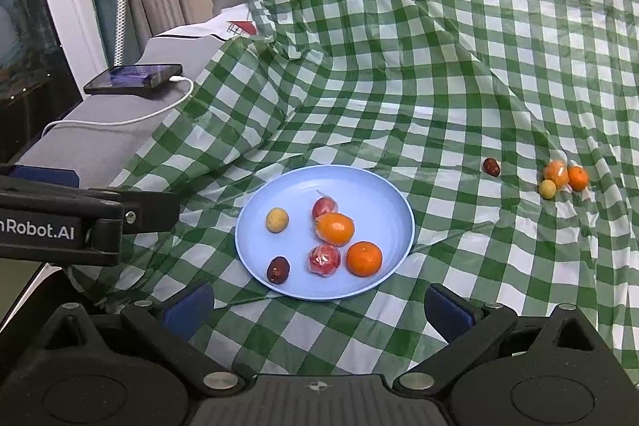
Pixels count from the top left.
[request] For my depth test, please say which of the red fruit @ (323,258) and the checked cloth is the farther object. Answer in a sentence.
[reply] Between the red fruit @ (323,258) and the checked cloth, the one lying at greater depth is the checked cloth.
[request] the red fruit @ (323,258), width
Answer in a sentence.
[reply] The estimated width of the red fruit @ (323,258) is 32mm.
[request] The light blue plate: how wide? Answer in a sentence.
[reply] Measured across, the light blue plate comes to 195mm.
